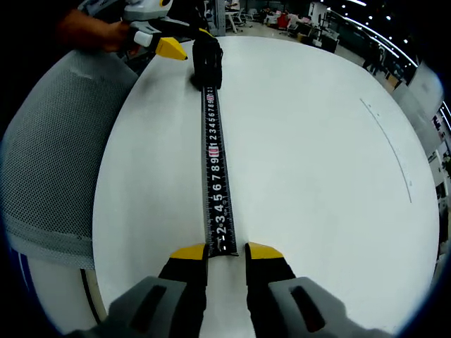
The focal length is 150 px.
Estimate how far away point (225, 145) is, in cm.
17.5
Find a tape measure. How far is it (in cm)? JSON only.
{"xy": [221, 241], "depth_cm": 12.0}
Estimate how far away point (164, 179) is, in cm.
15.8
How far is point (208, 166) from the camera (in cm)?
15.3
